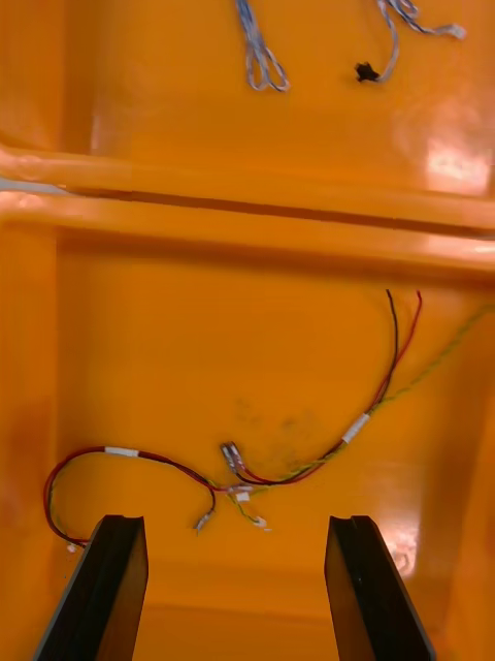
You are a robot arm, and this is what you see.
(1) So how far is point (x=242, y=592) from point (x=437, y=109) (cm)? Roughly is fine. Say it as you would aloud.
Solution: Thirty-six centimetres
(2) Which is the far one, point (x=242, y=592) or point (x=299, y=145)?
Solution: Point (x=242, y=592)
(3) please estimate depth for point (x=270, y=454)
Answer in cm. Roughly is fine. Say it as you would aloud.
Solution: Twenty-eight centimetres
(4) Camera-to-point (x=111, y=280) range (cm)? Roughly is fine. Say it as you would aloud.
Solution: Twenty-seven centimetres
